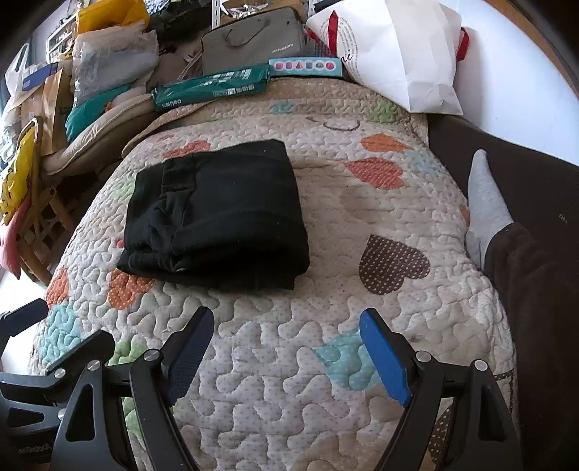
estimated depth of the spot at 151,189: 19 cm
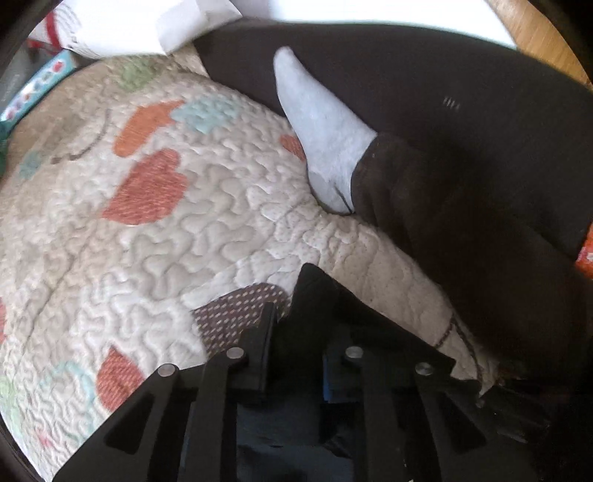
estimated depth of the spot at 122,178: 18 cm
